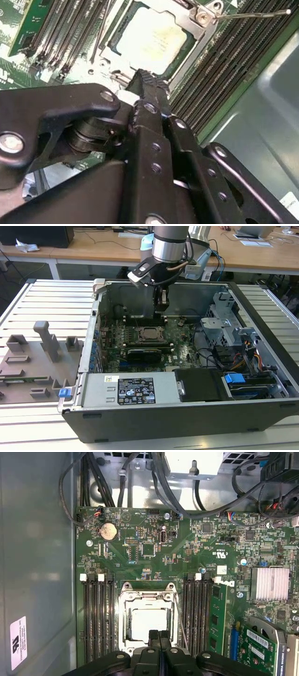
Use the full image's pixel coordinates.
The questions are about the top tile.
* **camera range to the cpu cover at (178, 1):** 20.6 cm.
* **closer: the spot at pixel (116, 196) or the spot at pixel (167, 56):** The spot at pixel (116, 196).
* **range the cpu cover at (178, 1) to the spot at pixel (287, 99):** 10.3 cm.
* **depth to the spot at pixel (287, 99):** 20.3 cm.
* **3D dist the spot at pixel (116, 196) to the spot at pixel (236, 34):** 18.6 cm.
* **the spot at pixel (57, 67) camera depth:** 22.3 cm.
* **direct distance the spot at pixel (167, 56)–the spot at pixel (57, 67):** 8.7 cm.
